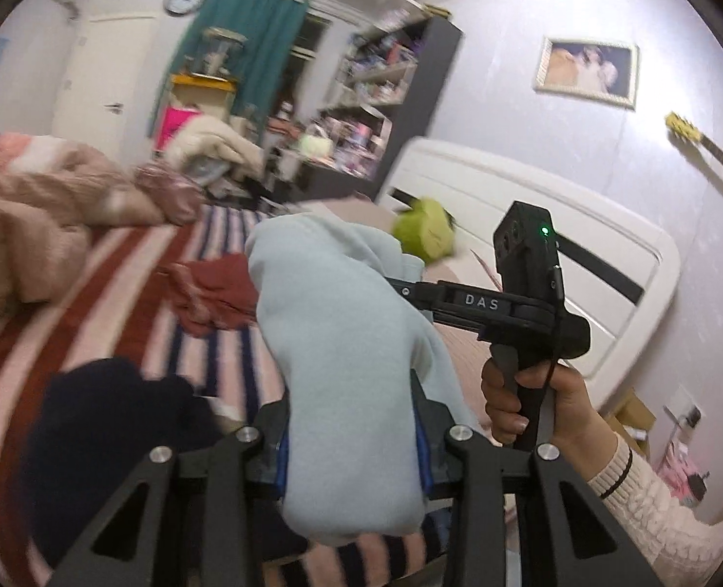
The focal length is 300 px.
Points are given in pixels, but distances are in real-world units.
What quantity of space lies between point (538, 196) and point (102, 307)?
4.280 feet

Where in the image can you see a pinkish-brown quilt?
(38, 214)

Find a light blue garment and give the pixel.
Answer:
(340, 360)

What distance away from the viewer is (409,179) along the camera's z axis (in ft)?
4.952

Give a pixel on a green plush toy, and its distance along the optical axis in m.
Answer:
(426,234), 0.984 m

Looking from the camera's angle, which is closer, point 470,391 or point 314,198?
point 470,391

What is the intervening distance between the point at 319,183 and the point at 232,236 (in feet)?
2.350

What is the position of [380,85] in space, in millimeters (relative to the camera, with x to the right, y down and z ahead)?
(144, -1482, 1751)

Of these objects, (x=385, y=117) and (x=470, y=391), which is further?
(x=385, y=117)

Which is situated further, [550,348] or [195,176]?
[195,176]

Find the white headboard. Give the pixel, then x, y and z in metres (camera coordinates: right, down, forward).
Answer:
(574,244), at (0.682, -0.161, 0.770)

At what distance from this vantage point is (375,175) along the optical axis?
65.19 inches

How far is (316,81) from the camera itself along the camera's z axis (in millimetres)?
2507

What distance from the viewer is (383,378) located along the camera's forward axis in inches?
3.98

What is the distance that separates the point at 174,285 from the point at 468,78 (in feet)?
5.801

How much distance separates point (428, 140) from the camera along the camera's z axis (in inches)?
56.26

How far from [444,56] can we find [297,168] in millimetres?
1201

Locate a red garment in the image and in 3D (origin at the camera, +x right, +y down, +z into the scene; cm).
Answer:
(214, 287), at (-31.2, -1.3, 58.1)

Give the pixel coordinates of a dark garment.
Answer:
[111,438]

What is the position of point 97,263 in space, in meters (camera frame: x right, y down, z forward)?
(-0.681, -0.083, 0.544)

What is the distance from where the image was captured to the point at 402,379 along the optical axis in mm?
104

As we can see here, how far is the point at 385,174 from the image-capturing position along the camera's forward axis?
5.471 feet

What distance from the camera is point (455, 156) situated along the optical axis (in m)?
1.255
